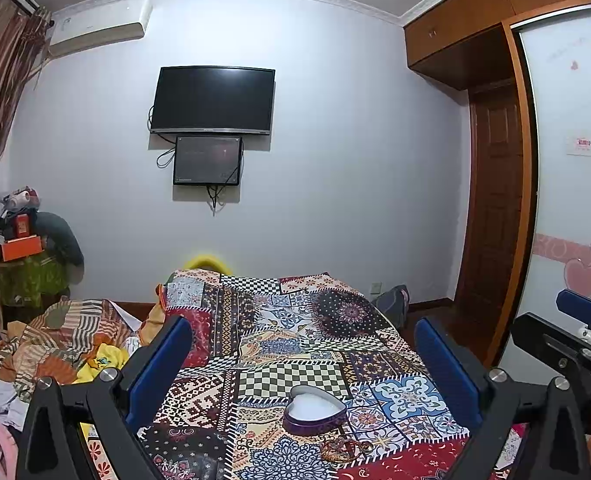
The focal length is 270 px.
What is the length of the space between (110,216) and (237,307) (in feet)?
3.91

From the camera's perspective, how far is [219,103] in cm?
138.5

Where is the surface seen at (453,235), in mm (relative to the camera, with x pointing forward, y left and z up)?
(2067, -1399, 41)

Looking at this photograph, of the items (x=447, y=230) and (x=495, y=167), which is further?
(x=447, y=230)

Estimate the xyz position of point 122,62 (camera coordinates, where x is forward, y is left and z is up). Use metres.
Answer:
(1.203, 1.170, 1.185)

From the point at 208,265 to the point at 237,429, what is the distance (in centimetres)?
134.6

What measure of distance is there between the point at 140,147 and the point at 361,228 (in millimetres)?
1565

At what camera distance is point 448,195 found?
1974 millimetres

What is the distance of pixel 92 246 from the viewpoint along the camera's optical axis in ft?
4.54

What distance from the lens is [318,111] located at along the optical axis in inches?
62.99

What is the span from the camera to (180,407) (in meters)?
0.36

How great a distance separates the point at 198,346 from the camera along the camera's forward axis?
68.3cm

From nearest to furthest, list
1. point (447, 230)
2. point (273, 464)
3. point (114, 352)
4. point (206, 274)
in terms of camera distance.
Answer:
point (273, 464)
point (114, 352)
point (206, 274)
point (447, 230)

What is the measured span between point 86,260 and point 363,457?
1.88m

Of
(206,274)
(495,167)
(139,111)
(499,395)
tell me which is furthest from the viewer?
(495,167)

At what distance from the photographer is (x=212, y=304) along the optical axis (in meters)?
0.80

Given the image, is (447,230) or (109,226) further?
(447,230)

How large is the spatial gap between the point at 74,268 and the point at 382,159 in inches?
90.66

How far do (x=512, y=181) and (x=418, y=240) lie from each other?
917mm

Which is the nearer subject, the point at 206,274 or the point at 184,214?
the point at 206,274

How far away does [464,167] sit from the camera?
195.4cm

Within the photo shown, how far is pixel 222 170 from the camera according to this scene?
57.72 inches

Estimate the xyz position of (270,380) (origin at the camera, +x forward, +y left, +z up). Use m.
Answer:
(0.452, 0.048, -0.265)
